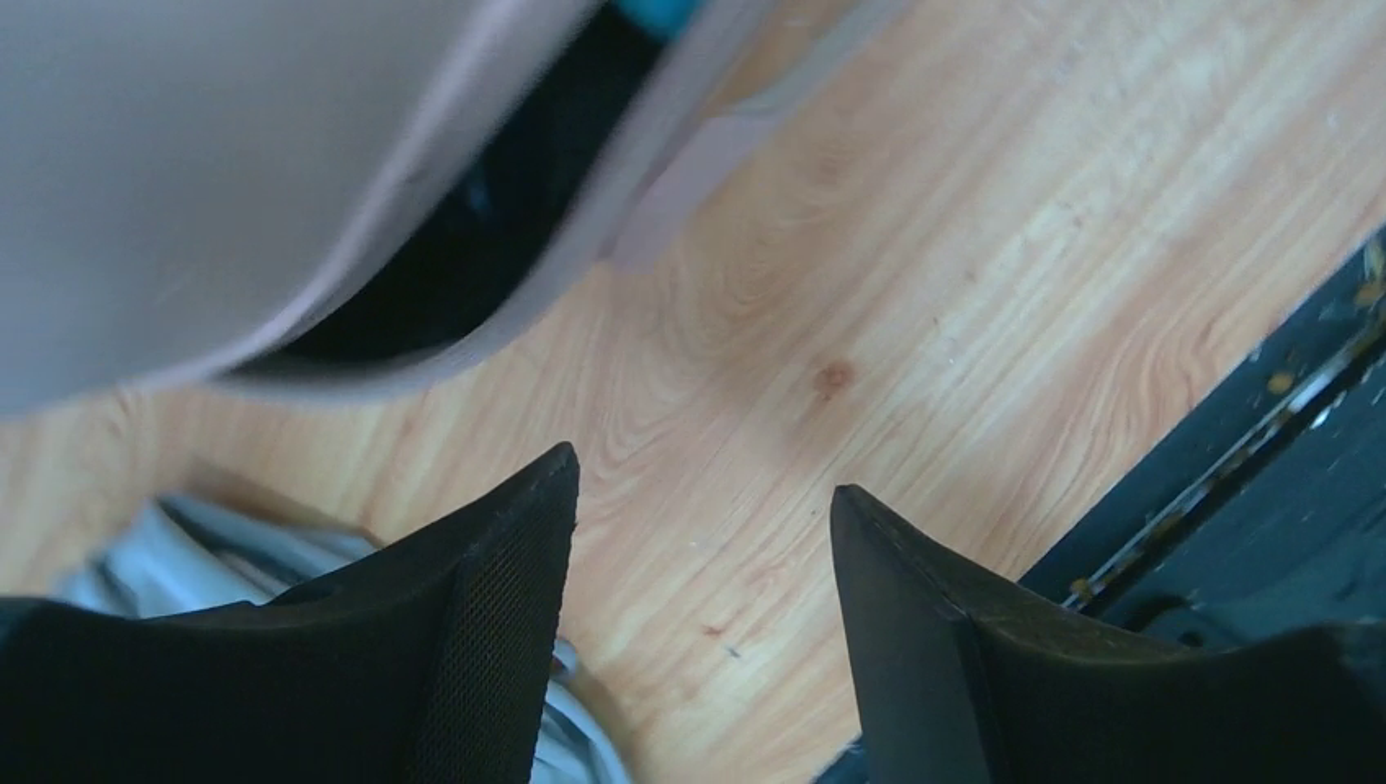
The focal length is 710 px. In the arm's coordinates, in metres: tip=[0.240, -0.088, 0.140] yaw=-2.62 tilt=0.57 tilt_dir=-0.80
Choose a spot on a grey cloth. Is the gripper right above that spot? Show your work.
Grey cloth: at (200, 556)
Spot straight below the gripper: (759, 340)
Gap right in the image: about -0.219 m
Gap up in the image: about -0.090 m
Image right, in the arm's axes = (cos(yaw), sin(yaw)) = (cos(-2.62), sin(-2.62)) = (-0.867, -0.498)
Image up, in the arm's axes = (-sin(yaw), cos(yaw)) = (0.498, -0.867)
Move = gap right * image right + gap up * image up = -0.219 * (-0.867, -0.498) + (-0.090) * (0.498, -0.867) = (0.145, 0.187) m
New position = tip + move = (0.240, -0.088) + (0.145, 0.187) = (0.385, 0.099) m
Distance to move = sqrt(0.145^2 + 0.187^2) = 0.237 m
Lined up (within 0.02 m)? 0.237 >= 0.02, so no
